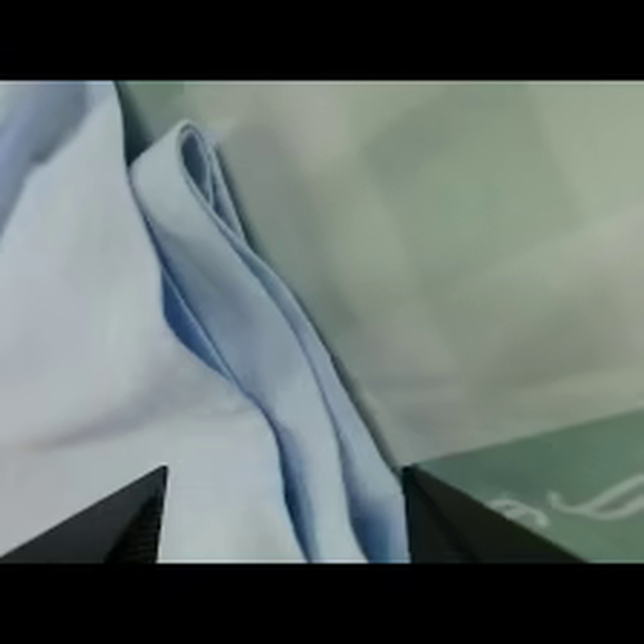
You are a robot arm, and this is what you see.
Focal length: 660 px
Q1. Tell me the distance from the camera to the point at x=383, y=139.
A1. The depth of the point at x=383, y=139 is 0.153 m.

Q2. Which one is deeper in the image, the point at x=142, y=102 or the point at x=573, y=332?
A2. Seen from the camera, of the point at x=573, y=332 and the point at x=142, y=102 the further one is the point at x=142, y=102.

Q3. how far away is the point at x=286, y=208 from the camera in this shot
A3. The camera sees the point at x=286, y=208 at a depth of 0.174 m.

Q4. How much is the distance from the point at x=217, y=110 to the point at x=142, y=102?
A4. Going straight from the point at x=217, y=110 to the point at x=142, y=102 covers 0.028 m.

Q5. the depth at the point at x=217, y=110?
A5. Measured from the camera, the point at x=217, y=110 is 0.179 m away.

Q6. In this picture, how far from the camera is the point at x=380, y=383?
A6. Along the camera's viewing axis, the point at x=380, y=383 is 0.173 m out.

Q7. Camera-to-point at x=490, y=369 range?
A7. In this image, the depth of the point at x=490, y=369 is roughly 0.154 m.

